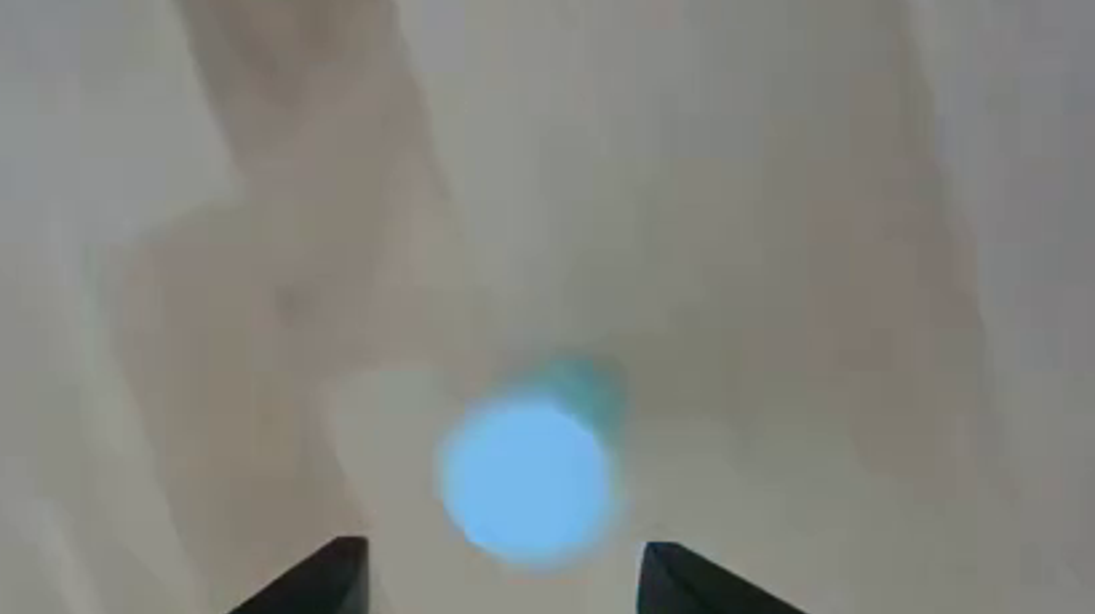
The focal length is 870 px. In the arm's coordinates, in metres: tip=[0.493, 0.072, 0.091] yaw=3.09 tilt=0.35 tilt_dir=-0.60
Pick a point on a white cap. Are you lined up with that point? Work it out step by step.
White cap: at (532, 479)
Where the gripper would land: (546, 527)
Offset right in the image ≈ -0.002 m
Offset up in the image ≈ 0.008 m
Image right, in the arm's axes = (cos(yaw), sin(yaw)) = (cos(3.09), sin(3.09)) = (-0.999, 0.052)
Image up, in the arm's axes = (-sin(yaw), cos(yaw)) = (-0.052, -0.999)
Move = offset right · image right + offset up · image up = -0.002 · (-0.999, 0.052) + 0.008 · (-0.052, -0.999) = (0.002, -0.008) m
New position = tip + move = (0.493, 0.072) + (0.002, -0.008) = (0.495, 0.064) m
Length of the move = √(0.002² + (-0.008)²) = 0.008 m
Lined up (within 0.02 m)? 0.008 < 0.02, so yes
